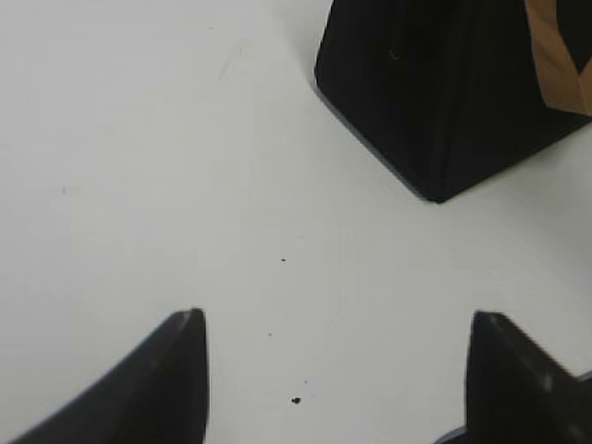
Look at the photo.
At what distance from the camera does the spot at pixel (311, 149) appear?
17.2 inches.
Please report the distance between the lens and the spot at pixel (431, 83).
14.3 inches.
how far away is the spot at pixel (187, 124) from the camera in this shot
17.6 inches.
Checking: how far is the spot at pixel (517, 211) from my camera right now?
16.1 inches.
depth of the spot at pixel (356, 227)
15.5 inches.
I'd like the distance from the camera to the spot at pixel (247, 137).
17.3 inches.
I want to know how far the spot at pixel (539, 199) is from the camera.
16.5 inches.
